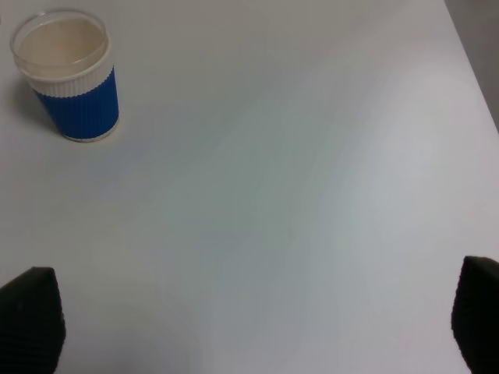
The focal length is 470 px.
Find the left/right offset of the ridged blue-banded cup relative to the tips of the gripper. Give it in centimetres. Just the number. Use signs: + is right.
-15.5
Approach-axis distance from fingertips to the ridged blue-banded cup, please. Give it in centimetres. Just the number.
30.1
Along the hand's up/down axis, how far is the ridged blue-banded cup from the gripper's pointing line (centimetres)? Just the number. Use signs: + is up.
+3.4
